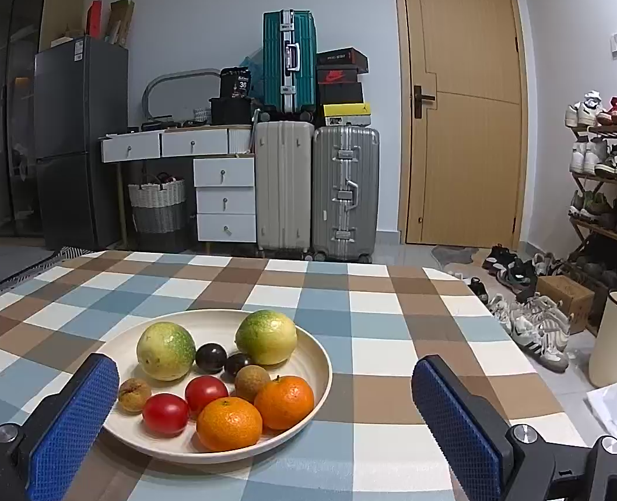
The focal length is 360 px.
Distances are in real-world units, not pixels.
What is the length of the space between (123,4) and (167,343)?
2.933m

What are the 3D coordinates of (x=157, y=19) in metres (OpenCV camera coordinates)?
(-1.065, -1.745, 2.088)

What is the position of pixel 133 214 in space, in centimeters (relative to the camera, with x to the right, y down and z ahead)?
(-108.1, -23.4, 203.3)

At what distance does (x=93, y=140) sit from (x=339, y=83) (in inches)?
61.39

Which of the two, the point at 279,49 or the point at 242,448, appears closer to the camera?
the point at 242,448

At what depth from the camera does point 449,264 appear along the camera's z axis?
6.737 feet

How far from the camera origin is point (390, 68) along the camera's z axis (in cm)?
214.2

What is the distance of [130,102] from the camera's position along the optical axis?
7.481 feet

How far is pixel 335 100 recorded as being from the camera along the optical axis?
74.32 inches

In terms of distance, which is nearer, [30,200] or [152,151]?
[152,151]

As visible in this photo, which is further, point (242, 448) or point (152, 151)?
point (152, 151)

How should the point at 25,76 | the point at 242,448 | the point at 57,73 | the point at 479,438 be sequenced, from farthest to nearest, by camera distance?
1. the point at 25,76
2. the point at 57,73
3. the point at 242,448
4. the point at 479,438

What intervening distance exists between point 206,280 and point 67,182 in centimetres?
208.5

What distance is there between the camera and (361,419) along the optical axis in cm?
24.8

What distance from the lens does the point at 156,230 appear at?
6.609ft

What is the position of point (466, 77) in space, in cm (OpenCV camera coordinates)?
(112.7, -119.1, 211.7)

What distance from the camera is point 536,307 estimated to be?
120.9 centimetres

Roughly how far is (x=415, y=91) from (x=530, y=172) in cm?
103.8

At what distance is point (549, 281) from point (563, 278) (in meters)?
0.122

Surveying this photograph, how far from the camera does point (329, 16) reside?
2.054 metres

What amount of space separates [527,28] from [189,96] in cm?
258.9

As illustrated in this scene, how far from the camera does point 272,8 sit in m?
2.052

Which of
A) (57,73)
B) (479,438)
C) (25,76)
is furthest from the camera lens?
(25,76)
